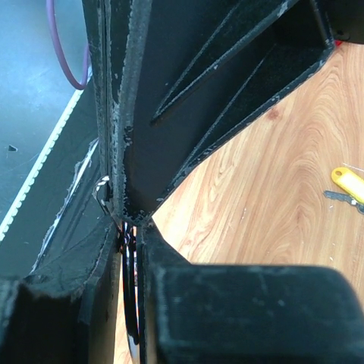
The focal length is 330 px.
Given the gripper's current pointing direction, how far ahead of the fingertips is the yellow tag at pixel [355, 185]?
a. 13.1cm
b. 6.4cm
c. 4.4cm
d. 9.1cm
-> a
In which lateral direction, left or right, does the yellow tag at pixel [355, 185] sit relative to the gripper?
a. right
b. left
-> a
